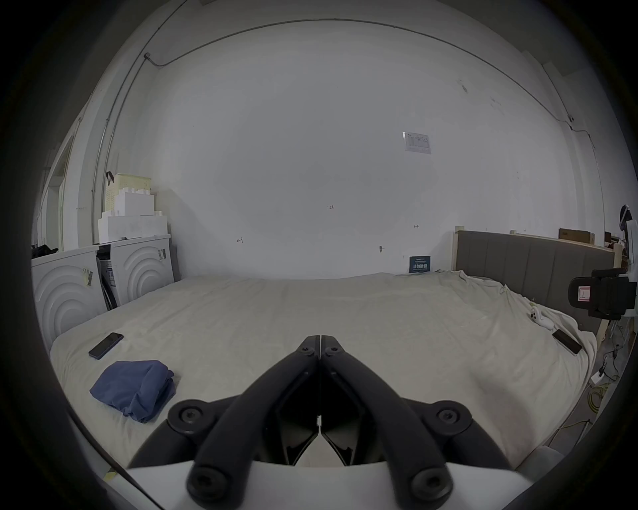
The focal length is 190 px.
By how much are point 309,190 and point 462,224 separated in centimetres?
121.1

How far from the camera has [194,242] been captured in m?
1.274

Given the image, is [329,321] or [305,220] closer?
[329,321]

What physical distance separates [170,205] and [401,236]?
185.6 centimetres

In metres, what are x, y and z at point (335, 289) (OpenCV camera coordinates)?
(0.084, 0.176, 0.959)

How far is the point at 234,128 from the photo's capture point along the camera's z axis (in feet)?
3.706

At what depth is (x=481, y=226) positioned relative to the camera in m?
1.188

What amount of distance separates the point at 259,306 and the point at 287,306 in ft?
0.396

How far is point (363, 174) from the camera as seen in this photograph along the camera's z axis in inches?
46.15

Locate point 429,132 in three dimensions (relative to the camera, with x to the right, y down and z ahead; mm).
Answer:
(852, -952, 1092)

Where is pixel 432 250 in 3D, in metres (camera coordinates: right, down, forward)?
(0.831, -0.041, 1.233)

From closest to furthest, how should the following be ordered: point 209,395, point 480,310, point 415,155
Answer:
1. point 209,395
2. point 480,310
3. point 415,155

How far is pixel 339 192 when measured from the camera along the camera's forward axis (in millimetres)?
1197

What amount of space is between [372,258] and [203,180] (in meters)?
1.391

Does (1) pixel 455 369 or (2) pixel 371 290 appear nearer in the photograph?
(1) pixel 455 369

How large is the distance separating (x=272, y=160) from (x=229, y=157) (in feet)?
1.152

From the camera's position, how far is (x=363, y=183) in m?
1.183

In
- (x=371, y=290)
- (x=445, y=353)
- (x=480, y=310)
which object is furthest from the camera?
(x=371, y=290)

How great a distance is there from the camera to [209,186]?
3.954ft

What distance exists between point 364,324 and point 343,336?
3.97 inches

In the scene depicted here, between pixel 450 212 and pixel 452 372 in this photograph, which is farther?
pixel 450 212

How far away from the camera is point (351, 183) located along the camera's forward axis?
1.184 meters

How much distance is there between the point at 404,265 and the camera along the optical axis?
125.5cm
